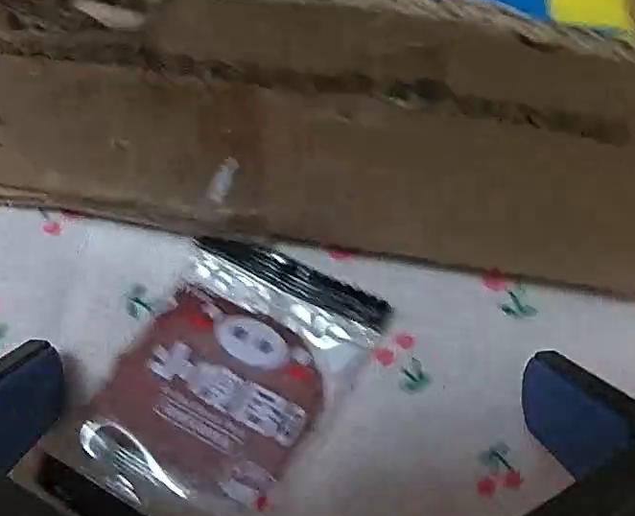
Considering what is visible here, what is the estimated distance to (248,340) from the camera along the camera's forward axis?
0.497ft

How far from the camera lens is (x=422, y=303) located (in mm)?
164

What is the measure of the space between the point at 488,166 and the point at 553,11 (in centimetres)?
6.7

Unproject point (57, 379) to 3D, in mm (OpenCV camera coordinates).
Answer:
(-52, 25, 136)

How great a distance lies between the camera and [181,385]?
14.7cm

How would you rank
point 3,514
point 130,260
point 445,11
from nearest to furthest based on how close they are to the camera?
1. point 3,514
2. point 445,11
3. point 130,260

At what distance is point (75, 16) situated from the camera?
0.104 meters

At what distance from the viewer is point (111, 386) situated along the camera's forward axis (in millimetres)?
147

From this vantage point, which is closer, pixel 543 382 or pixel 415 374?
pixel 543 382

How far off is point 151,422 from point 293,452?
30mm

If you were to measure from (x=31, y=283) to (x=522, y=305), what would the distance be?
116 mm

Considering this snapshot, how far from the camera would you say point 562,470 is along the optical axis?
14.7 cm

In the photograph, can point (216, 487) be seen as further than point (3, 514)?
Yes

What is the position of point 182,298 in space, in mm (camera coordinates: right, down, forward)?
(-30, 9, 157)

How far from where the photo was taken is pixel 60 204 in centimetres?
16.5

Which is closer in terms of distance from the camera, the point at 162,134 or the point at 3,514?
the point at 3,514

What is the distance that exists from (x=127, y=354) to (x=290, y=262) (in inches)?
1.66

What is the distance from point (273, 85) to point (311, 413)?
7.1 centimetres

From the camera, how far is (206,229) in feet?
0.539

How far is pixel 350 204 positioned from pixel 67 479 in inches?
3.21

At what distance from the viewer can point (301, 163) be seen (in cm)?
13.3

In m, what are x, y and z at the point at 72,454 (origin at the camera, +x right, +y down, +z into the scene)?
(-0.051, 0.042, 0.141)

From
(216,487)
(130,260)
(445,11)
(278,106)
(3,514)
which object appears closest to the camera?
(3,514)
